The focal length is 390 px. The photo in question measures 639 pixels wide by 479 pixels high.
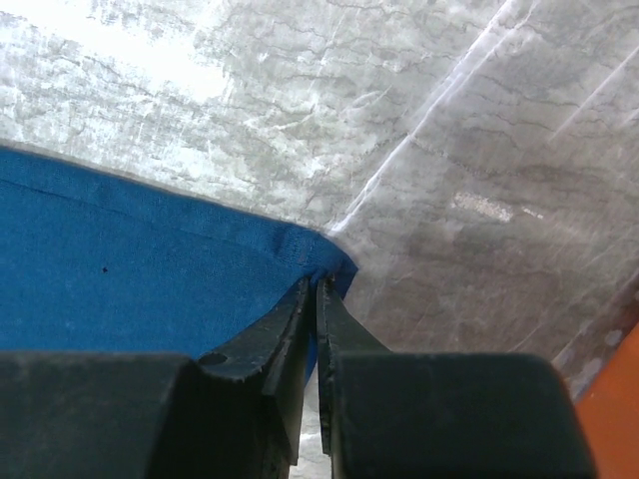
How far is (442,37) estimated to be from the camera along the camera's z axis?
0.126 metres

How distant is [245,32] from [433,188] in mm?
82

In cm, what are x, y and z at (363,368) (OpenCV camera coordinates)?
(0.3, 1.1, 3.3)

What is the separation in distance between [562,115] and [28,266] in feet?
0.660

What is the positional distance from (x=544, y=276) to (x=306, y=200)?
101mm

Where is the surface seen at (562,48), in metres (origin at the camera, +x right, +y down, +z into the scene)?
(0.078, -0.063, 0.129)

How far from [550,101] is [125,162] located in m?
0.148

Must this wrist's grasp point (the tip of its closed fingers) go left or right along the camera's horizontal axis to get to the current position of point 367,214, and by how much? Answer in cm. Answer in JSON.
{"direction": "right", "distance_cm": 2.0}

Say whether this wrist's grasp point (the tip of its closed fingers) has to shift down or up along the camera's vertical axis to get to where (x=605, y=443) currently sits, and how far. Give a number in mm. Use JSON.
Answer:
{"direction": "down", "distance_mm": 51}

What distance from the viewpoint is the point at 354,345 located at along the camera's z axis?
83 mm

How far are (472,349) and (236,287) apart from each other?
0.102 m

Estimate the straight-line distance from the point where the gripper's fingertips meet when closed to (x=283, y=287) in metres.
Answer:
0.013

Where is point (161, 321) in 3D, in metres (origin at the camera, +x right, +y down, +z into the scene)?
(-0.066, 0.034, 0.156)

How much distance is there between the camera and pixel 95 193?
136mm

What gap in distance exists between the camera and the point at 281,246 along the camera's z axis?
0.147 m

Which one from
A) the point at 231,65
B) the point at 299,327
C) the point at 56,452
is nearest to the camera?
the point at 56,452

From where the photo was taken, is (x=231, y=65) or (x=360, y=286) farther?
(x=360, y=286)

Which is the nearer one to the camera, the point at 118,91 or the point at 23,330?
the point at 118,91

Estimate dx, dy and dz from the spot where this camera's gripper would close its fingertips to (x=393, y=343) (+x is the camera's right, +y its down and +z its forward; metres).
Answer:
(0.033, 0.026, 0.014)

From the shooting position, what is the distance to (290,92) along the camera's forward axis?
0.425ft

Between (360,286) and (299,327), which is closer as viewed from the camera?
(299,327)

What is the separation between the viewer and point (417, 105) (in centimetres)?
13.3

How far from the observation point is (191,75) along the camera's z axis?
0.126 metres

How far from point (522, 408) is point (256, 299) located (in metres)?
0.132

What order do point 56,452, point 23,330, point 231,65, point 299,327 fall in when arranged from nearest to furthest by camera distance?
point 56,452 → point 299,327 → point 231,65 → point 23,330

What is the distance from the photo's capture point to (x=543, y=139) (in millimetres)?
139

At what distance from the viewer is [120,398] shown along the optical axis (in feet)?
0.103
